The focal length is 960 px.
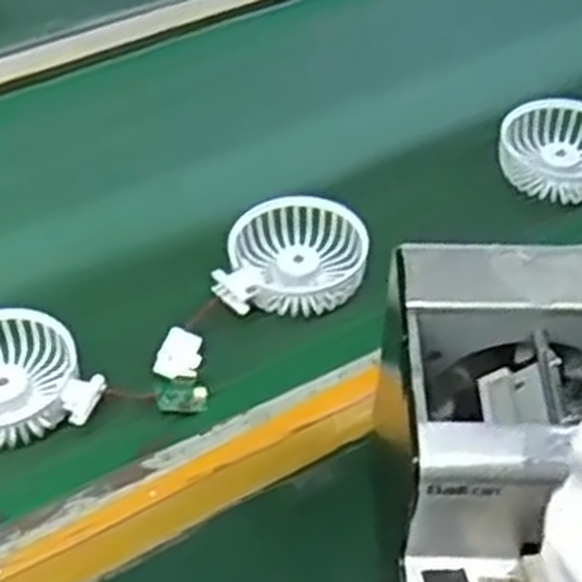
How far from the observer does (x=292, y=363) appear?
2.102 ft

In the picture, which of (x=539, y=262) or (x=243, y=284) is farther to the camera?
(x=243, y=284)

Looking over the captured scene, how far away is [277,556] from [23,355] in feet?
0.655

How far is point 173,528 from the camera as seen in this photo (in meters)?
0.511

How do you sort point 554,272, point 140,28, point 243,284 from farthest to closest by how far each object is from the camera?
point 140,28, point 243,284, point 554,272

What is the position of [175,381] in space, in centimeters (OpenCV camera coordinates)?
(-6.9, 5.4, 57.1)

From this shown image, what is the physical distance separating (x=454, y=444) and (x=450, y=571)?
0.067 meters

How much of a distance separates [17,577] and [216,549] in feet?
0.341

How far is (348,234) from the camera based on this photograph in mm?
633

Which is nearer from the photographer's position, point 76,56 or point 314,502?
point 314,502

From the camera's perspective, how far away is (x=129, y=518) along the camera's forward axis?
514 millimetres

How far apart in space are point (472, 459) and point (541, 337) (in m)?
0.086

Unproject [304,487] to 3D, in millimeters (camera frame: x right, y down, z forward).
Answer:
(7, 109, 530)

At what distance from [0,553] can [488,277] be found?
0.289m

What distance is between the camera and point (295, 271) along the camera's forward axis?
0.631m

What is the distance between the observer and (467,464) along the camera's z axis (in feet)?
1.197

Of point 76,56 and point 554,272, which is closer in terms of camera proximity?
point 554,272

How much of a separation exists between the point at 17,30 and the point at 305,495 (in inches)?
21.14

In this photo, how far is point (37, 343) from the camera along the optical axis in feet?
1.912

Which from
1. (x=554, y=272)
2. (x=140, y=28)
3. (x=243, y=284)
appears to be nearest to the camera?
(x=554, y=272)

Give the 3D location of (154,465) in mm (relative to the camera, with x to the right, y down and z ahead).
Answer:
(-77, 99, 539)

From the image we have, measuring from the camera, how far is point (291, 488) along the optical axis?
1.737 feet

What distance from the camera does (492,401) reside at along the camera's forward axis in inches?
16.79
